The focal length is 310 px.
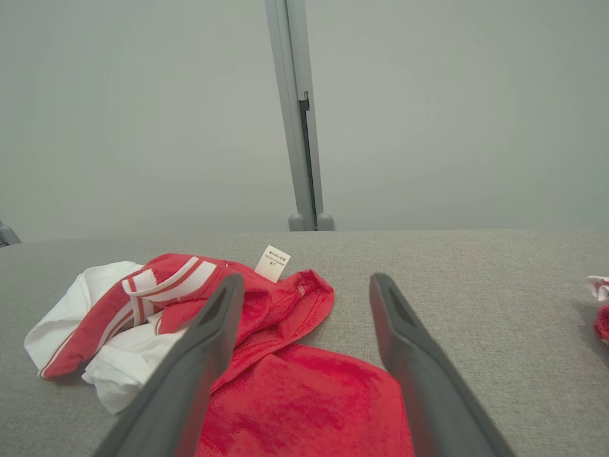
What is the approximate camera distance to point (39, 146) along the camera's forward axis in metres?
0.81

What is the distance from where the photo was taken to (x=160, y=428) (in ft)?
0.17

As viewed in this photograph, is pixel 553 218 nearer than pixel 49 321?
No

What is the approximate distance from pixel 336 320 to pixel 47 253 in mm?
488

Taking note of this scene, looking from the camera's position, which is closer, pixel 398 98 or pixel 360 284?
pixel 360 284

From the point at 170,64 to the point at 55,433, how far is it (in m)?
0.67

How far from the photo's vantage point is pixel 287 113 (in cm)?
66.8

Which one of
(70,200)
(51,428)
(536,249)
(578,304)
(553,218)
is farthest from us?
(70,200)

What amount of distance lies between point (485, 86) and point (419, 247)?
0.39 metres

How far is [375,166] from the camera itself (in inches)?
26.87

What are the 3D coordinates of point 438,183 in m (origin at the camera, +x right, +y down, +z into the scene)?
(0.283, -0.095, 0.673)

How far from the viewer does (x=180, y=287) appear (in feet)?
0.70

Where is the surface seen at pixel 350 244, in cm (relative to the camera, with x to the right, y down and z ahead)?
(5.7, 2.0, 39.3)

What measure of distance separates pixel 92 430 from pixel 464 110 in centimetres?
69.6

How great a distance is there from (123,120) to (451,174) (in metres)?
0.74

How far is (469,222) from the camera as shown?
70.1 centimetres

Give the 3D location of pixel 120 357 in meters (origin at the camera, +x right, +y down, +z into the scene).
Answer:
(-0.116, 0.081, 0.185)

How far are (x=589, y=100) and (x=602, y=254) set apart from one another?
15.06 inches

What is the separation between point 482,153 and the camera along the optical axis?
2.058 ft

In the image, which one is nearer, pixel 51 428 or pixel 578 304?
pixel 51 428

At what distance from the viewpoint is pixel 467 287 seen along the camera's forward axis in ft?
0.95

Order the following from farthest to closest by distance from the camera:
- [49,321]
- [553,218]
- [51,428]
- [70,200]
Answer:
[70,200]
[553,218]
[49,321]
[51,428]

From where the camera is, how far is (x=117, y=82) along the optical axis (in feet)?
2.27
